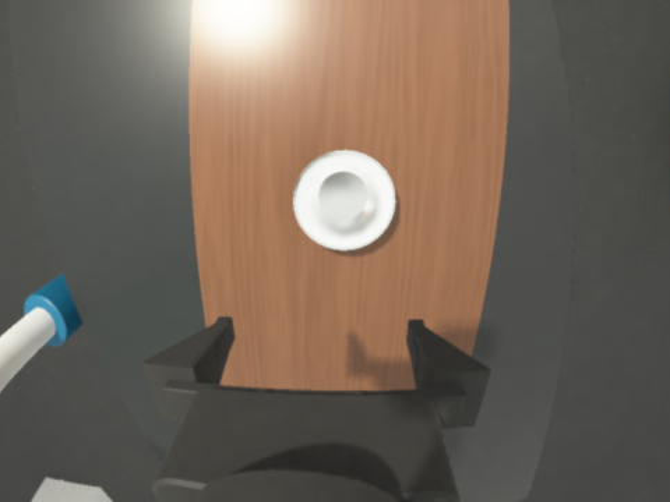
is the surface at <200, 216> more distant from the lens than the surface at <92, 385>
Answer yes or no.

no

Can you tell how far the bowl at <344, 200> is from the camera?

~407 mm

Is the surface at <486, 251> more than 300 mm from where the picture was taken? Answer yes or no.

yes

which is deeper the surface at <116, 257> or the surface at <113, 423>

the surface at <113, 423>

